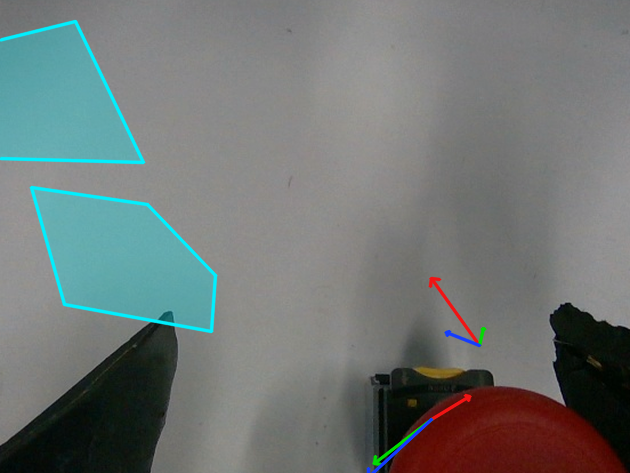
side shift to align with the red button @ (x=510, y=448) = Right by 1.8 cm
